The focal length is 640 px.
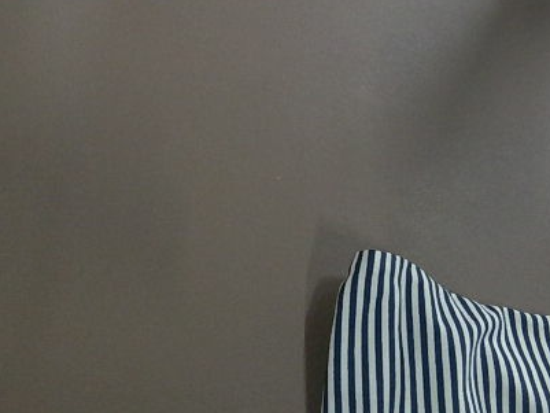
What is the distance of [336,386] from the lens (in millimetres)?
295

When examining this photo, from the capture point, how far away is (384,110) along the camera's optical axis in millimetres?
351

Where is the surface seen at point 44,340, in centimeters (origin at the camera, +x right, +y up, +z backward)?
(-9.7, -5.6, -27.7)

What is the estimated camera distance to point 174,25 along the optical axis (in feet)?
1.11

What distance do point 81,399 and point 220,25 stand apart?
0.651 ft

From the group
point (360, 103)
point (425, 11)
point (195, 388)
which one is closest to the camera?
point (195, 388)

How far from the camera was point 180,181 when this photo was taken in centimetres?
31.2

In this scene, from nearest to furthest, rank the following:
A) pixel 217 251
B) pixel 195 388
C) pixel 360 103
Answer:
pixel 195 388 → pixel 217 251 → pixel 360 103

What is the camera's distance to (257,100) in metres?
0.34

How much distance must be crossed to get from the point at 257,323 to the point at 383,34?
7.21 inches

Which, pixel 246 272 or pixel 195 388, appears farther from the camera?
pixel 246 272

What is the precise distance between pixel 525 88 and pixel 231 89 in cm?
18.2

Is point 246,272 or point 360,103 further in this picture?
point 360,103

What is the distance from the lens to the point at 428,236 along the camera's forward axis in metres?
0.33

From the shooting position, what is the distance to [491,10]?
0.39 metres

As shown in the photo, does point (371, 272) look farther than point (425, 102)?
No

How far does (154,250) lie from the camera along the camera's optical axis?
0.30 m

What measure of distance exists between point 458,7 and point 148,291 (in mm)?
254

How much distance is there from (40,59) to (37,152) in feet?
0.16

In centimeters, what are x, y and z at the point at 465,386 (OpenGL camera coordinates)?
(8.9, -8.4, -30.0)

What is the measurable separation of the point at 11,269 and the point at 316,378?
0.14 meters

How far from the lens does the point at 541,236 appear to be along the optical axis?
0.35 meters

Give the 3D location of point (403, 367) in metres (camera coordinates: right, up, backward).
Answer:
(0.060, -0.074, -0.299)
